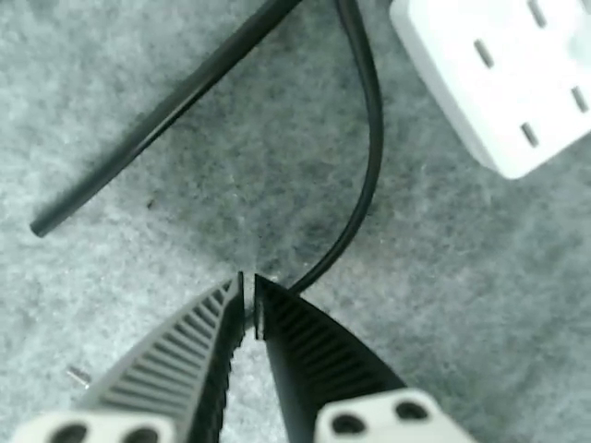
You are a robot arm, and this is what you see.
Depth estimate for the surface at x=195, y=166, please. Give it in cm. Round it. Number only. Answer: 12
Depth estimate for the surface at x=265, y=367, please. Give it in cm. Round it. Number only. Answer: 14
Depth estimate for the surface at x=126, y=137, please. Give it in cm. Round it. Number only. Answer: 12
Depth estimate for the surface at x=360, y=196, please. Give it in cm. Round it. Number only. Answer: 12
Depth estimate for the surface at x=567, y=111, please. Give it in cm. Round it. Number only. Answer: 9
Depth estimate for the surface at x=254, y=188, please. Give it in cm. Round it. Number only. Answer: 12
